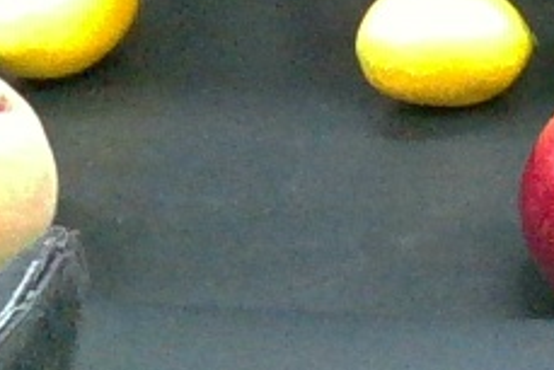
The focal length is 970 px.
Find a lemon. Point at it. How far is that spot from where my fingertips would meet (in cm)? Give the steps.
Where the fingertips would meet: pixel (468, 267), depth ≈ 10.0 cm
Lemon: pixel (443, 39), depth ≈ 43.8 cm
Ahead = object depth - fingertip depth = 43.8 - 10.0 = 33.8 cm
Right of the fingertips ≈ 1.5 cm
Down from the fingertips ≈ -2.8 cm
Total distance = √(ahead² + right² + down²) = √(33.8² + 1.5² + (-2.8)²) = 33.9 cm
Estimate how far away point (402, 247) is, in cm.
37.3
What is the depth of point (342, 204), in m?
0.40
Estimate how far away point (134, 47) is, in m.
0.51
